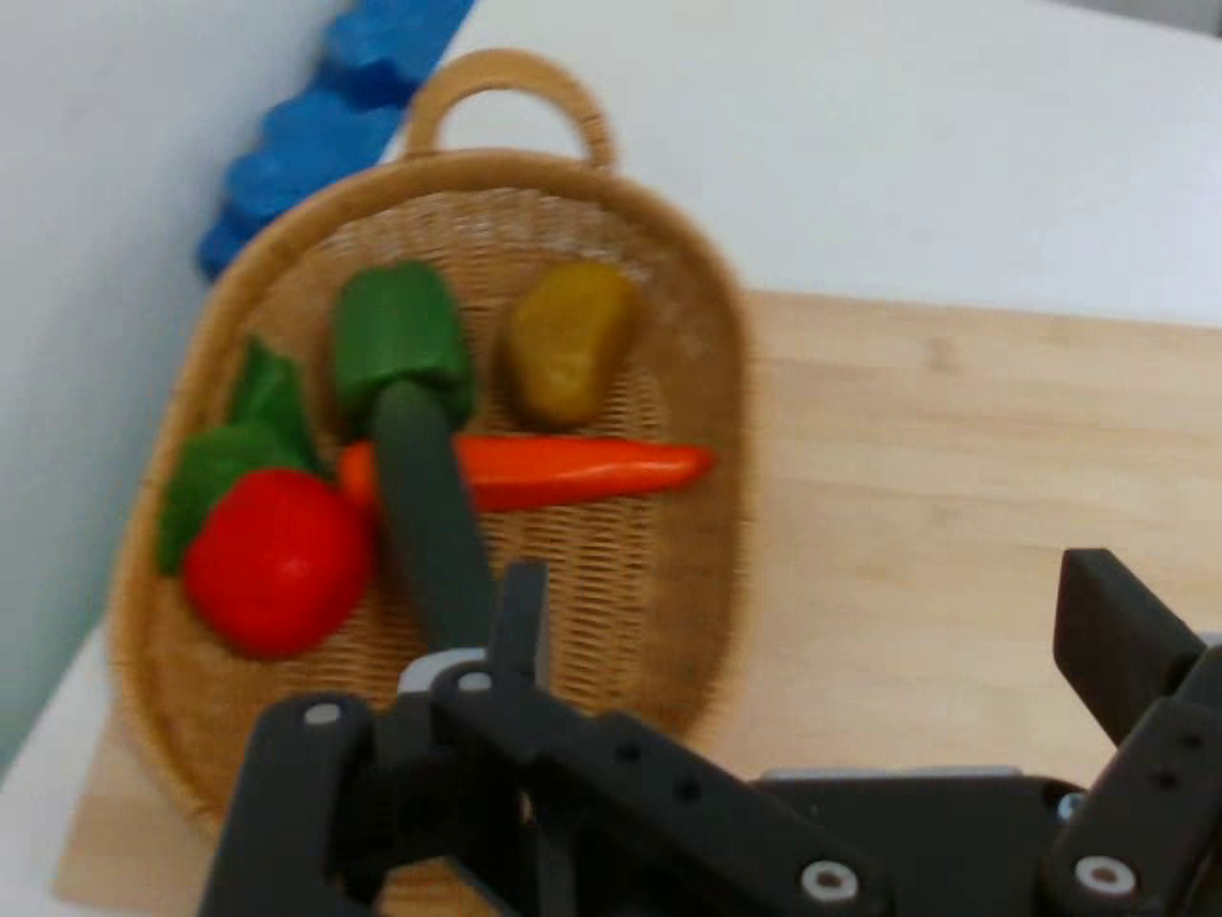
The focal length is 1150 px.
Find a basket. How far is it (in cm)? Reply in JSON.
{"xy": [642, 593], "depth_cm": 54.1}
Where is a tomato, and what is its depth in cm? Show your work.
Pixel: (277, 568)
Edges: (220, 635), (337, 494)
Apparent span = √((337 - 220)² + (635 - 494)²) = 183 px
Actual span ≈ 7.6 cm
Distance = focal length · actual span / apparent span = 1150 · 7.6 / 183 = 47.8 cm
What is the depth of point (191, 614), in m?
0.505
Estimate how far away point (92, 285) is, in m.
0.608
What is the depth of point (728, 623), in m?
0.475
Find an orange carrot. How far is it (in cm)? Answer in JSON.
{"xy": [516, 472], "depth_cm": 54.4}
